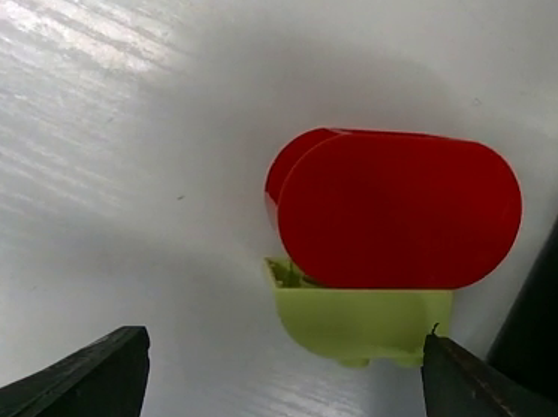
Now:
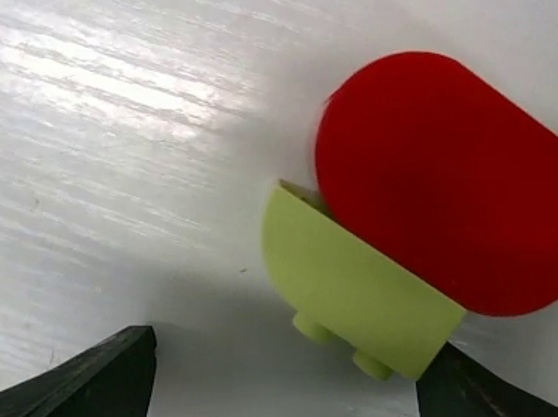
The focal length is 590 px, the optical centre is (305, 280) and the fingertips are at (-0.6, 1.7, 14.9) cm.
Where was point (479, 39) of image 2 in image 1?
[403, 17]
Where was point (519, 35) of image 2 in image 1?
[438, 18]
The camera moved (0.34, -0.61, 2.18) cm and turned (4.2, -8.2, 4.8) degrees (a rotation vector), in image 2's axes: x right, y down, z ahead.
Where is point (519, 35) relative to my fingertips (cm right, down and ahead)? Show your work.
Same point in image 1: (438, 18)
Lens distortion: small
With the camera's turn undone = (438, 18) rotated by (-4.2, 8.2, -4.8) degrees = (503, 45)
Parallax in x = 503 - 519 = -16 px
Pixels from centre = 503 - 305 = 198 px
Depth = (focal length · move right - pixels from centre · move ahead) / parallax = (590 · 0.34 - 198 · 2.18) / (-16) = (200.6 - 431.64) / (-16) = -231.04 / (-16) = 14.4 cm
Right of the camera = (x - centre x) · depth / focal length = (519 - 305) · 14.4 / 590 = 5.2 cm
Down from the camera = (y - centre y) · depth / focal length = (35 - 280) · 14.4 / 590 = -6.0 cm
From the fingertips = (right, down, depth) - fingertips = (5.2, -6.0, 14.4) - (-0.6, 1.7, 14.9) = (5.8, -7.7, -0.5) cm
Between the fingers? no
